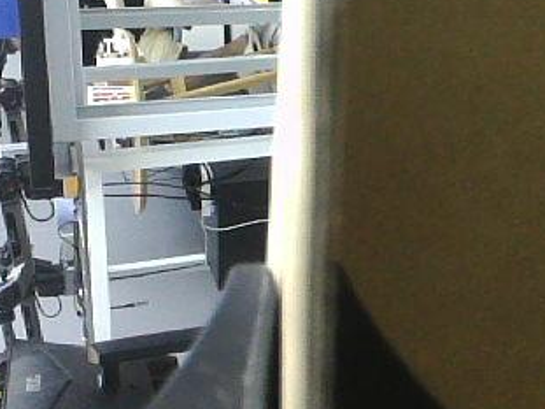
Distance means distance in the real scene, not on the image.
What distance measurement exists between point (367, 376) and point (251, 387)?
0.011m

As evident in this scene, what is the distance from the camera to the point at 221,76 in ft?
9.793

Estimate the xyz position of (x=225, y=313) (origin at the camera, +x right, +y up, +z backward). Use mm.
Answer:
(-5, -12, -102)

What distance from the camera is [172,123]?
75.67 inches

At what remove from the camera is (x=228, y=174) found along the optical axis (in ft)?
7.854

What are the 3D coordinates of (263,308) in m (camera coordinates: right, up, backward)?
(-0.001, -0.012, -0.103)

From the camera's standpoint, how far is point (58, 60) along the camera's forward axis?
177.1 cm

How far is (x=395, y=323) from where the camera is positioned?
132 millimetres

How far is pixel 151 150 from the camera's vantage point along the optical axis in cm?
201.1

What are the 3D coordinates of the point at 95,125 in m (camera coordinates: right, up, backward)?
(-0.383, 0.171, -1.870)

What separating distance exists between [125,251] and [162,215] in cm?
25.9

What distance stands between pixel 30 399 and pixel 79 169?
0.492 meters

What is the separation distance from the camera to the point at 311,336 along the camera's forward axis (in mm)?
98

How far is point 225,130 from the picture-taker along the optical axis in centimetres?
200.3

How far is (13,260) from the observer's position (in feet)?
6.874
